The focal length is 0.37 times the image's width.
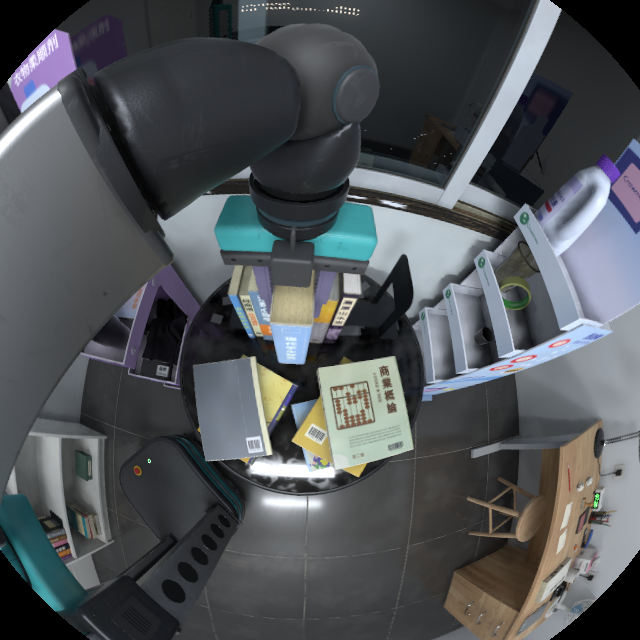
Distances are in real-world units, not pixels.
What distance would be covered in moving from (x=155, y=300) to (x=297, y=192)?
1.038 meters

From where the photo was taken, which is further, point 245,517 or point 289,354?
point 245,517

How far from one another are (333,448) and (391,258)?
55.6 centimetres

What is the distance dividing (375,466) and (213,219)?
752mm

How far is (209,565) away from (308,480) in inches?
17.16

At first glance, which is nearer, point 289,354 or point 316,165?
point 316,165

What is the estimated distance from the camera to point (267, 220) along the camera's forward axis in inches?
5.96

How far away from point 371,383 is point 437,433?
3.448 feet

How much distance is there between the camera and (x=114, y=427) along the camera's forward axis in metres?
0.958

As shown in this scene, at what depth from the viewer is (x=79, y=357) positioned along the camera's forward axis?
3.223 ft

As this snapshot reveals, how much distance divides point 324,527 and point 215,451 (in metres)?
0.981

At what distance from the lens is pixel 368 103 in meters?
0.078

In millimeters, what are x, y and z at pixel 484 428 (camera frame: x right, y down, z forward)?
(1102, 727, 1208)

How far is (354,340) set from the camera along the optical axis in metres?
0.607

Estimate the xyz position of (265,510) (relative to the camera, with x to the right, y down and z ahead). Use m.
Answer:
(-0.283, 0.989, 0.932)

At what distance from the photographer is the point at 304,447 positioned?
0.456 metres

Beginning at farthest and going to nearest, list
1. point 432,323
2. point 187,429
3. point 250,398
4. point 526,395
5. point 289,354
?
point 526,395 > point 187,429 > point 432,323 > point 250,398 > point 289,354

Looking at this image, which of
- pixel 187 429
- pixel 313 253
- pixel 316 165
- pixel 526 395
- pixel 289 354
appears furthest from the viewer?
pixel 526 395

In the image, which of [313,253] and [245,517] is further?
[245,517]

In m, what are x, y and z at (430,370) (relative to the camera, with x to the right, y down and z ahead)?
(0.397, 0.181, 0.776)

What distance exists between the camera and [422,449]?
3.735ft

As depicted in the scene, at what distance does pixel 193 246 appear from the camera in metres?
0.650

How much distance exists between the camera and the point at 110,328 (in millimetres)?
408
